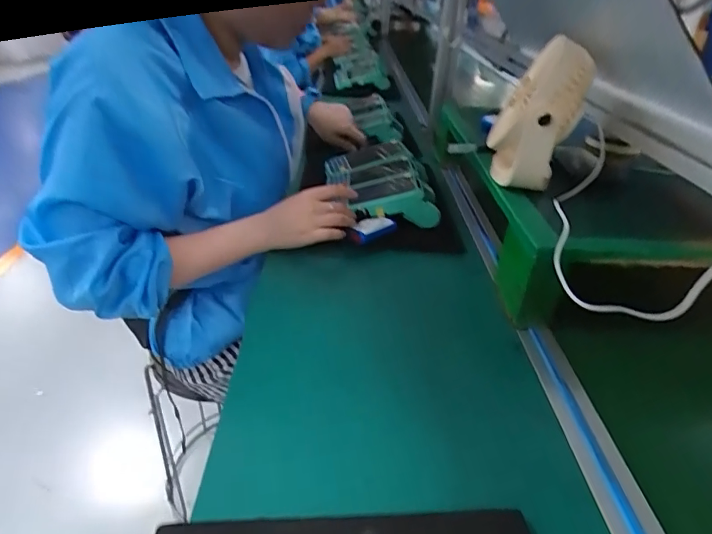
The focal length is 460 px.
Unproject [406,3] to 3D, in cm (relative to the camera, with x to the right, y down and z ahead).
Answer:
(15.3, -80.2, 140.3)

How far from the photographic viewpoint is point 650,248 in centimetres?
44.9

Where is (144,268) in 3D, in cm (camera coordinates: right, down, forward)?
(-24.4, 0.2, 53.3)

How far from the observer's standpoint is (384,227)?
62.8cm

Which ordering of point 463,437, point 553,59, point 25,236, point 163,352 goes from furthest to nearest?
point 163,352 > point 463,437 > point 25,236 > point 553,59

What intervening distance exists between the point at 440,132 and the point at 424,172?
6.47 inches

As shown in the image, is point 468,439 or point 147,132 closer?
point 147,132

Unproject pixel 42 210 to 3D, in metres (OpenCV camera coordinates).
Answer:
(-0.339, -0.061, 0.499)

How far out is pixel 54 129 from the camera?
492 mm

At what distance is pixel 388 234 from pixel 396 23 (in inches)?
45.46

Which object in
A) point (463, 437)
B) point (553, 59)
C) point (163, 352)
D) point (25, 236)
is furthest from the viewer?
point (163, 352)

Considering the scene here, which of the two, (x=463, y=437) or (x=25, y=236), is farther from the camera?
(x=463, y=437)

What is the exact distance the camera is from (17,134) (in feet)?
7.28

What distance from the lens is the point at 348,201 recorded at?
0.62m

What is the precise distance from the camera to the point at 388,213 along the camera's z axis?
0.64 meters

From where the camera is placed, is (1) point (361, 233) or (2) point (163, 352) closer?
(1) point (361, 233)

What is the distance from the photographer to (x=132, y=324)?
2.540 feet

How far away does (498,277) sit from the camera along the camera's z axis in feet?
1.79

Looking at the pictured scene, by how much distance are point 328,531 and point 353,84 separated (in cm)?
105.7

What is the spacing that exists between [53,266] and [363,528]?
0.44 meters

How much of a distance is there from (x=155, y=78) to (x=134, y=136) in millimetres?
62

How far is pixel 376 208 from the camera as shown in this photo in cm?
63.2

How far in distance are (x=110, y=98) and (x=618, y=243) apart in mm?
511
